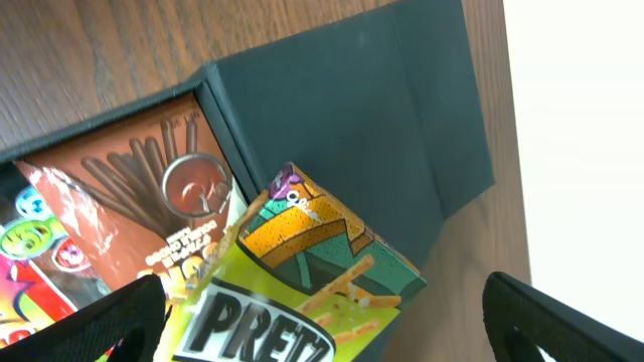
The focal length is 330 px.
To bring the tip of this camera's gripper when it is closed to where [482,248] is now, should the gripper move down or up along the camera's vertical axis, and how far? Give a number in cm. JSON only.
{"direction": "down", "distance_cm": 4.1}

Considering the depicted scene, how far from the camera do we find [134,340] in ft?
0.27

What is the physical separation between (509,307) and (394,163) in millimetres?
170

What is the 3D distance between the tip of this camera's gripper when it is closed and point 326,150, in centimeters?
10.2

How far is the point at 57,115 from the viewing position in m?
0.17

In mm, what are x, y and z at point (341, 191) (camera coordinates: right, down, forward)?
(13, 7, 193)

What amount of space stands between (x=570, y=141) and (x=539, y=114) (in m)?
0.04

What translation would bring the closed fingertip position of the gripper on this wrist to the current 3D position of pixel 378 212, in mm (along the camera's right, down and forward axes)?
(42, -12, 133)

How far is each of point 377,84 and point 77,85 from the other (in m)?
0.18

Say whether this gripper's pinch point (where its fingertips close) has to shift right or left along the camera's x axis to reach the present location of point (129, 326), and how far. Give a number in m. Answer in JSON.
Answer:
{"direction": "left", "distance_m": 0.046}

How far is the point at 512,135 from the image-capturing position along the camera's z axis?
34.3cm

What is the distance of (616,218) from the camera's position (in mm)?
333

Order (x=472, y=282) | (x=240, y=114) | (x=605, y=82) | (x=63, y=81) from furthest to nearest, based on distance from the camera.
(x=472, y=282), (x=605, y=82), (x=63, y=81), (x=240, y=114)

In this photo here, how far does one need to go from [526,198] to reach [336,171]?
0.30m

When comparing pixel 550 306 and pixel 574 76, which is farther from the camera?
pixel 574 76

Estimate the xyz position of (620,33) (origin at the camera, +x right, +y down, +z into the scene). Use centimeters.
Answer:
(26.1, -12.6, 28.1)

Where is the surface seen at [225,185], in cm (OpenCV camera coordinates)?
(-4.6, 0.3, 16.1)

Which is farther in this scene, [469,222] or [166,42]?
[469,222]

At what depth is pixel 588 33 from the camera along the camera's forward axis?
11.55 inches

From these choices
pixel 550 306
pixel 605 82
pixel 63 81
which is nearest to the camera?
pixel 550 306

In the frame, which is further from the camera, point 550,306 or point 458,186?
point 458,186

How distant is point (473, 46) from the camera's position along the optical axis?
29.6cm

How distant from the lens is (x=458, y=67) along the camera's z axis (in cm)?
29.1

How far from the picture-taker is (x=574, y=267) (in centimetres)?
38.3

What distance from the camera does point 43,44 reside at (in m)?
0.16

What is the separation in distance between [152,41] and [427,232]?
26.0 cm

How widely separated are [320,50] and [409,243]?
0.553ft
